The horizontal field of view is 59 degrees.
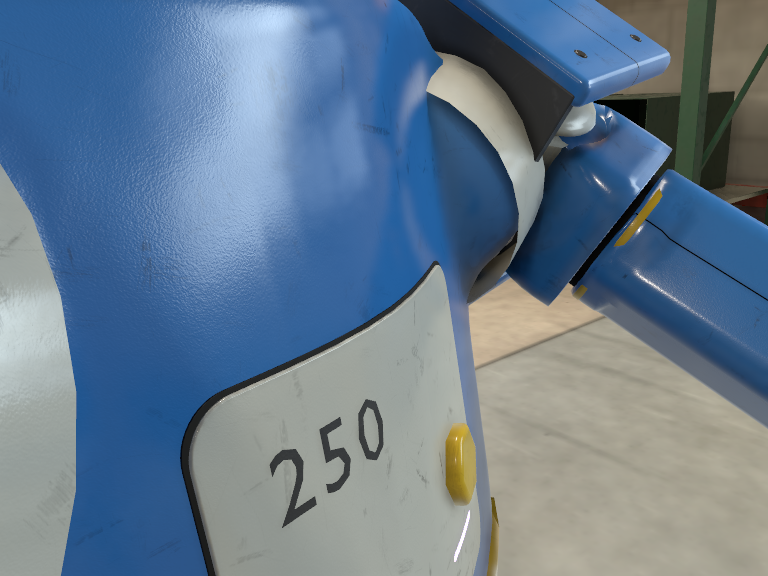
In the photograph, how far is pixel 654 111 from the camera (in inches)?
102.19

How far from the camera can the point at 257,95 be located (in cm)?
17.0

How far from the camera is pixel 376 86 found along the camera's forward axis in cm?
22.1

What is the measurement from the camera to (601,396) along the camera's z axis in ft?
4.99

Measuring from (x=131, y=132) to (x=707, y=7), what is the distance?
2.55 m

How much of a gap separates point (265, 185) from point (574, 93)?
0.18 metres

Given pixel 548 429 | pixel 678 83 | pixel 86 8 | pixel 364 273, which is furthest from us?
pixel 678 83

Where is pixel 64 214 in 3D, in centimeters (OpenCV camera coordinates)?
(-6.4, -1.5, 13.5)

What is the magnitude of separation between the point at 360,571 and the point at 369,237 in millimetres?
101

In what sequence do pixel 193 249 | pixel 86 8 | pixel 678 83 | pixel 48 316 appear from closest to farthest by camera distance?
pixel 48 316
pixel 86 8
pixel 193 249
pixel 678 83

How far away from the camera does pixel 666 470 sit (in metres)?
1.23

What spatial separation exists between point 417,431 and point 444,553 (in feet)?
0.18

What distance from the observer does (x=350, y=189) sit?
0.20 meters

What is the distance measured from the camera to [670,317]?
34.1 centimetres

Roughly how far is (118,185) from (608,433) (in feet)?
4.46

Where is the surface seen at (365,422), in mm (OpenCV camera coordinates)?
(-6, 41, 203)

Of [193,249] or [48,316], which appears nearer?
[48,316]

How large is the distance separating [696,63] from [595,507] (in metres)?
1.79

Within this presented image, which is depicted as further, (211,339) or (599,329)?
(599,329)

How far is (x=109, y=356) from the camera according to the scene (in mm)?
142

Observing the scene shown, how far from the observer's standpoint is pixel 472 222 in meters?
0.32

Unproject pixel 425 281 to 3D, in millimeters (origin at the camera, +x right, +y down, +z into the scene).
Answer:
(16, -2, 252)

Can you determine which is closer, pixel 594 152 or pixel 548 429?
pixel 594 152
